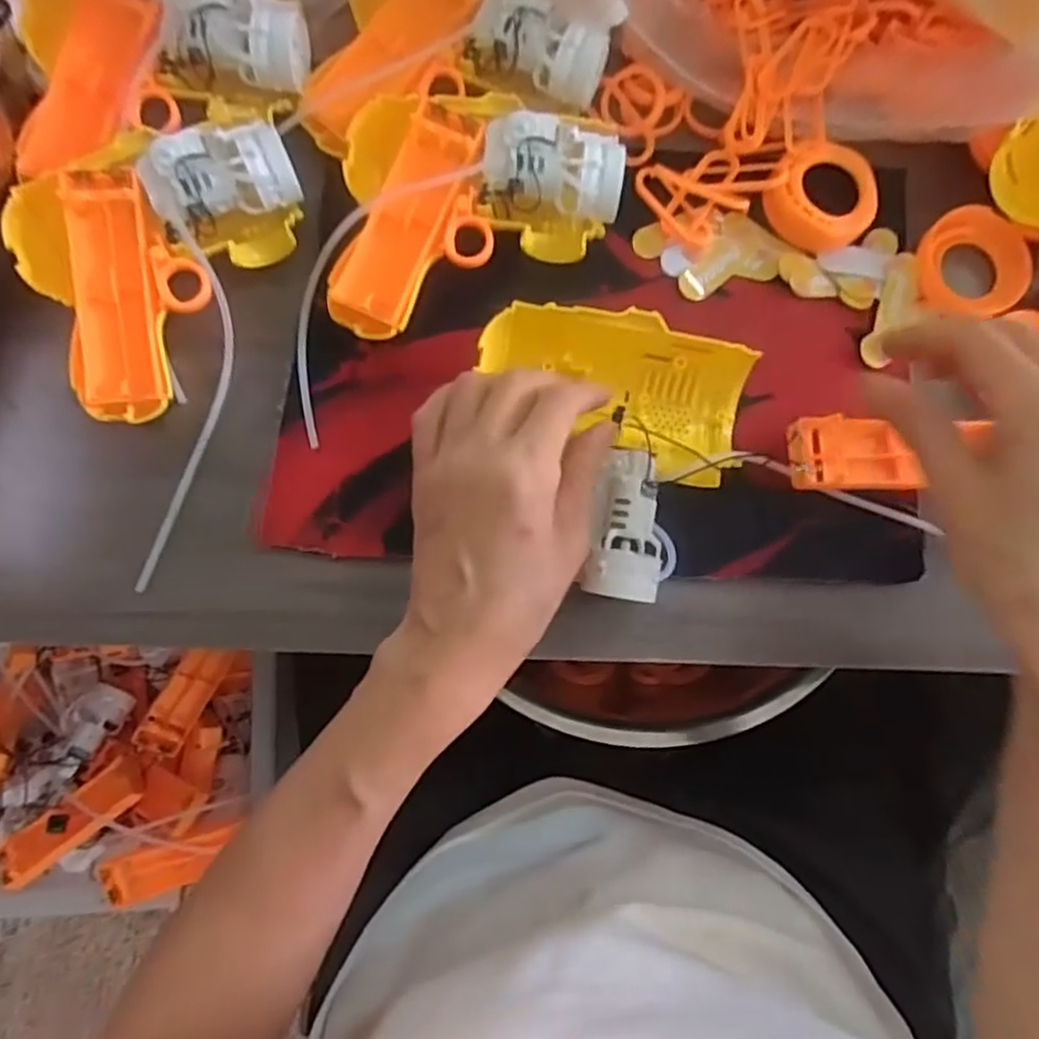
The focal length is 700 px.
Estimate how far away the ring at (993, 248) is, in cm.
37.4
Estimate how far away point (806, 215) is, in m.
0.363
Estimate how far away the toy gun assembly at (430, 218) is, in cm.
34.3
